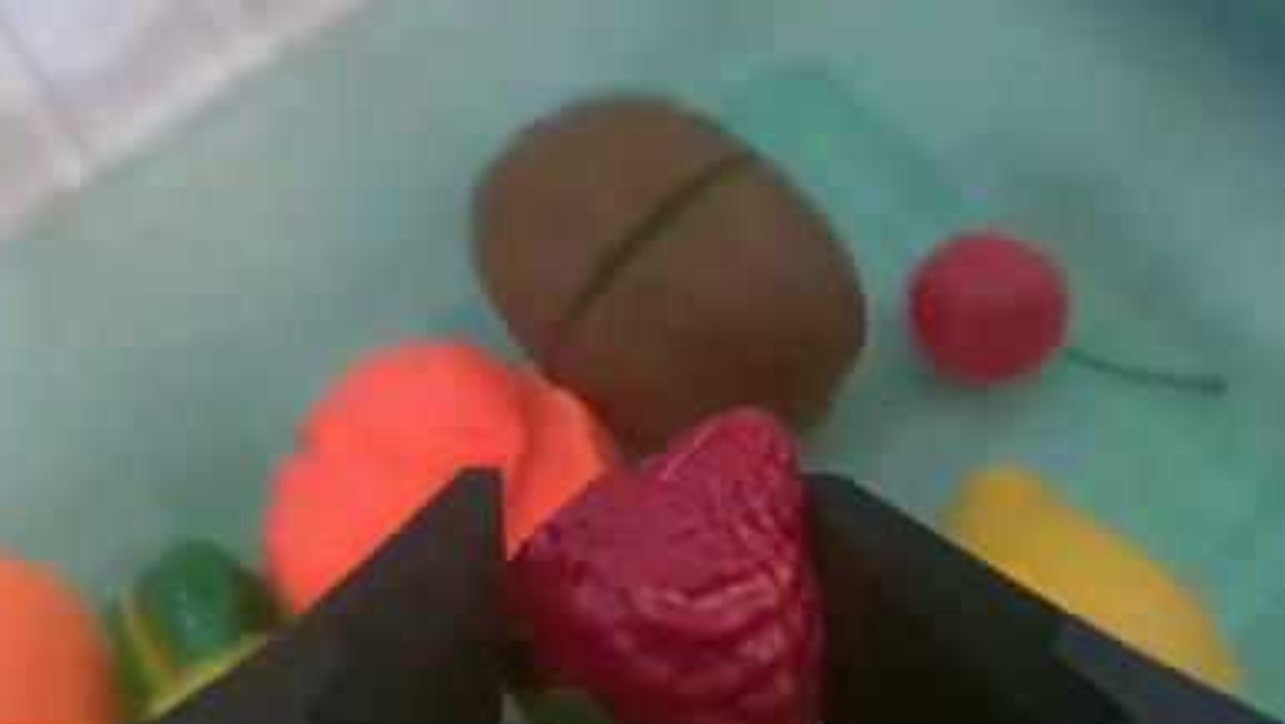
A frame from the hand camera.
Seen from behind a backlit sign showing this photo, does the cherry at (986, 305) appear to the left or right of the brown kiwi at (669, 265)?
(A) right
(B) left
B
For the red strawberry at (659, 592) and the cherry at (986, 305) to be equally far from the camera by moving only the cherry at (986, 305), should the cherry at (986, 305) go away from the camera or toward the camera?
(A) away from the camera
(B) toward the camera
B
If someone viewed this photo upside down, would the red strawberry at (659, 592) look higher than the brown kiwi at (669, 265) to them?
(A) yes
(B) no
A
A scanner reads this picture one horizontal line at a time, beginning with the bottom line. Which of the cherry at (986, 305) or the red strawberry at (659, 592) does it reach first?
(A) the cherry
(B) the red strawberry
B
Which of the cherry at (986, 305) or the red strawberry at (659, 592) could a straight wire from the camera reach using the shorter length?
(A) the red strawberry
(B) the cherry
A
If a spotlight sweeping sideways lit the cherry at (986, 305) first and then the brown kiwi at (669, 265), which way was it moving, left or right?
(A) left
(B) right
A
